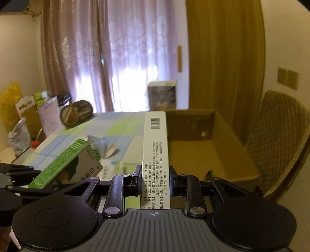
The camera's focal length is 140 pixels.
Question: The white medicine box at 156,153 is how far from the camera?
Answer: 5.2 inches from the camera.

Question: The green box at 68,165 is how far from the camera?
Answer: 6.6 inches from the camera.

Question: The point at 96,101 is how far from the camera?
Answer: 64.8 inches from the camera.

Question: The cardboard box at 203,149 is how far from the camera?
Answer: 19.7 inches from the camera.

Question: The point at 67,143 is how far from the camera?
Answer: 22.9 inches from the camera.

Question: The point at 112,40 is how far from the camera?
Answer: 51.7 inches from the camera.

